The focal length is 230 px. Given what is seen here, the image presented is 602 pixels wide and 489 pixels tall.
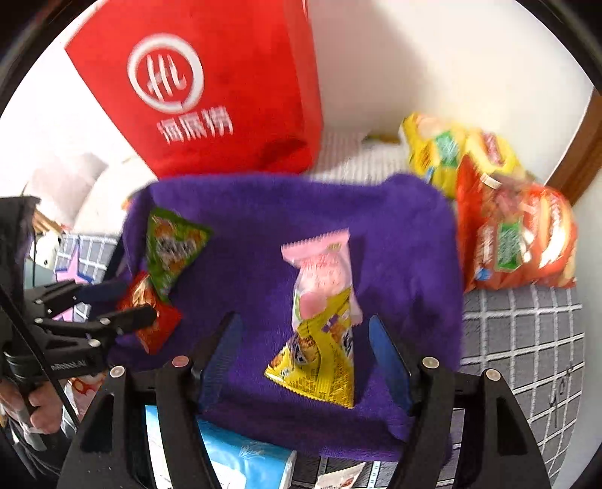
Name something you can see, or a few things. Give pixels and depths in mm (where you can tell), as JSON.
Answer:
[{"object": "yellow chip bag", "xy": [444, 151], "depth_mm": 178}, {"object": "light blue pack", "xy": [241, 459]}, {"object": "red chip bag", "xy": [519, 241]}, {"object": "yellow packet", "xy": [320, 365]}, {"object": "pink packet", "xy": [324, 275], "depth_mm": 171}]

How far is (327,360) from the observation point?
4.87 inches

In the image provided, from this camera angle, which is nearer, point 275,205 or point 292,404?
point 292,404

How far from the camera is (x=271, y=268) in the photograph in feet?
0.652

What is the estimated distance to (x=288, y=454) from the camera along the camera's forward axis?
9.9 cm

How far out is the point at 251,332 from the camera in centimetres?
17.8

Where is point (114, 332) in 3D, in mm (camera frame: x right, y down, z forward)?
(-130, 52, 111)

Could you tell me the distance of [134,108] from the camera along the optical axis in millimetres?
152

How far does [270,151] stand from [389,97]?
0.175m

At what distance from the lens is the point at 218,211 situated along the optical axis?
22.3cm

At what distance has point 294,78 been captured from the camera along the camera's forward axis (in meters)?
0.137

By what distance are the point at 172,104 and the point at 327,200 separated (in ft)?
0.574

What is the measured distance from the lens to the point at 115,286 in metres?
0.172

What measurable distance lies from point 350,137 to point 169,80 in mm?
228

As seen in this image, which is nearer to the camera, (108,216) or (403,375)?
(403,375)

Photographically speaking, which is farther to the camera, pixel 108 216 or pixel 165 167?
pixel 108 216

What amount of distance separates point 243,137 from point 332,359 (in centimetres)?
19.9

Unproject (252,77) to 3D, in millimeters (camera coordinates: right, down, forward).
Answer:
(-40, -135, 134)
